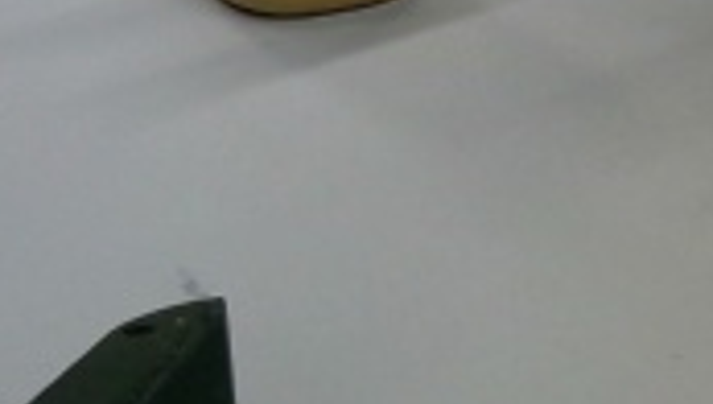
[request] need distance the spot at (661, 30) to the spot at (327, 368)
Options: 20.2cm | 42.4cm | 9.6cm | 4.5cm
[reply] 20.2cm
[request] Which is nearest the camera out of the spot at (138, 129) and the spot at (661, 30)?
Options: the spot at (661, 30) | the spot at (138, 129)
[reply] the spot at (138, 129)
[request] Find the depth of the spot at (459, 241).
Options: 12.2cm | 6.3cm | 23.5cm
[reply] 23.5cm
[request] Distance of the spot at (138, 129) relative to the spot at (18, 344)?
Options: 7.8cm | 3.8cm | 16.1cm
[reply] 7.8cm
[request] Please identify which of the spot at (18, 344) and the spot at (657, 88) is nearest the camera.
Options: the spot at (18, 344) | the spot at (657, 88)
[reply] the spot at (18, 344)
